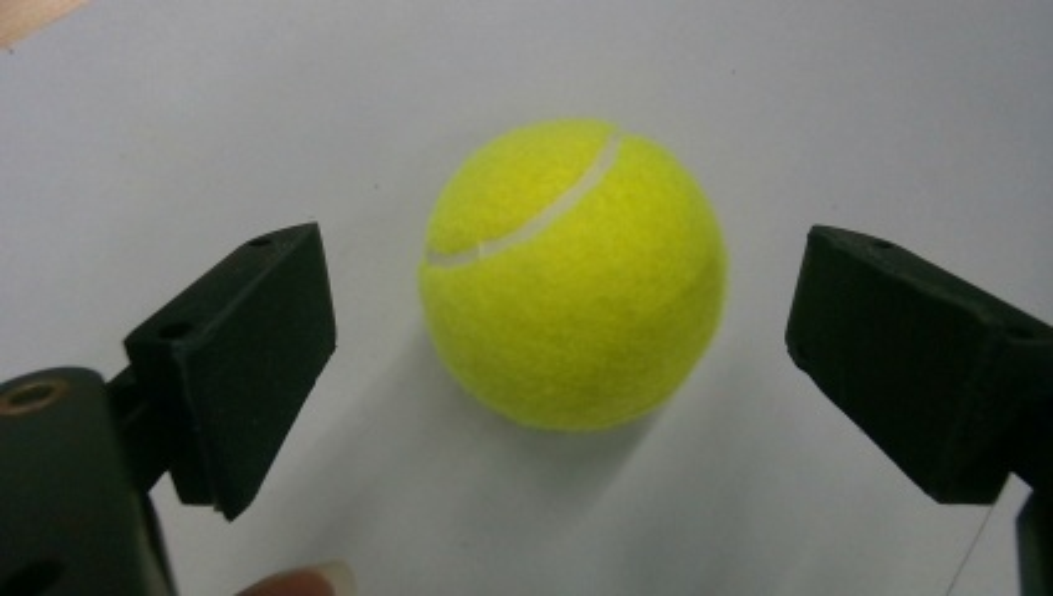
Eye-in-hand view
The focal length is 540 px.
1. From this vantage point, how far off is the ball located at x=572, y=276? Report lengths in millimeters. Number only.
90
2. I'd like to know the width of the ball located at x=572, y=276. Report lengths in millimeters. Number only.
60
